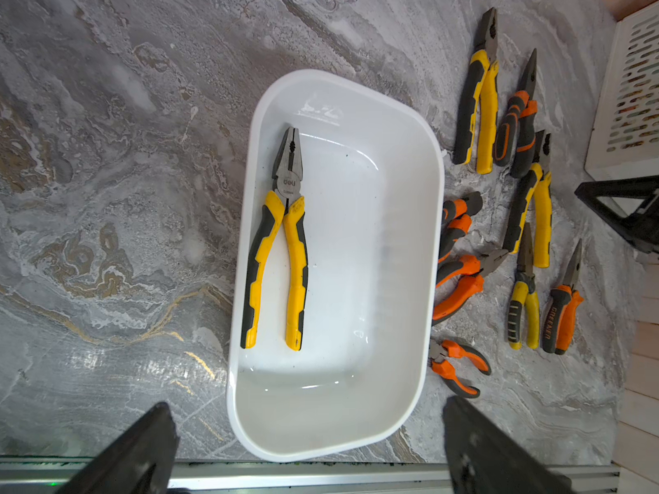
Please tell me the depth of the white storage box at x=430, y=256 as seen from the camera.
9.2 inches

7.6 inches: is the spot at x=576, y=277 farther than that from the camera?
Yes

How far is it from the spot at x=382, y=302 over to the spot at x=13, y=348?
10.8 inches

Is the spot at x=382, y=302 more than 18 inches from where the picture was taken?
No

What is the distance between the camera and the spot at x=201, y=350?
8.3 inches

Could you estimate how far the spot at x=609, y=23 is from the camera?
19.3 inches

i need the depth for the spot at x=15, y=300
6.2 inches

